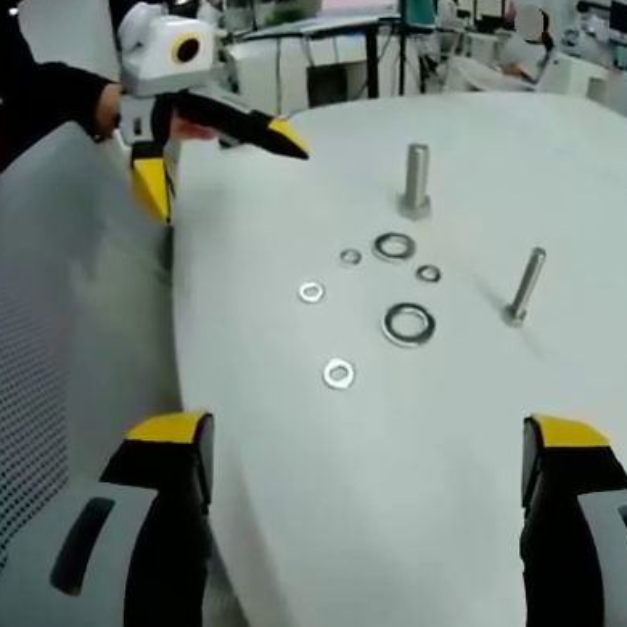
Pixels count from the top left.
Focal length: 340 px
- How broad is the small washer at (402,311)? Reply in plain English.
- Approximately 1.4 inches.
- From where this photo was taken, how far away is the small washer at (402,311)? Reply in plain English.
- The small washer at (402,311) sits about 9.1 inches away.
